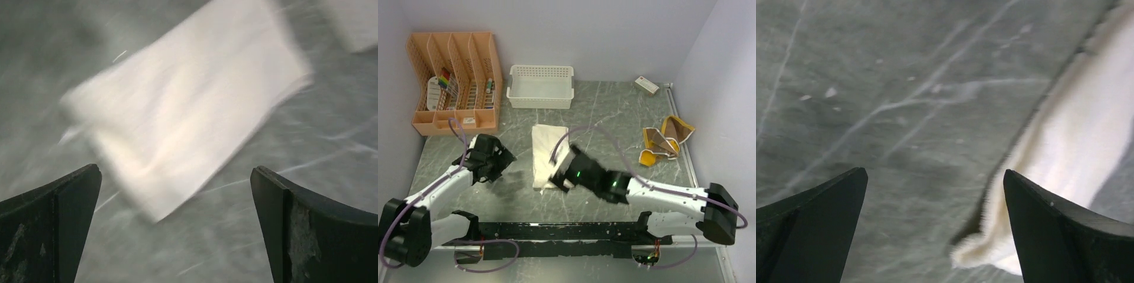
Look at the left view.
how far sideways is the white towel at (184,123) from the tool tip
It comes to 5 millimeters to the right.

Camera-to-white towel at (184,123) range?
Estimated at 301 millimeters.

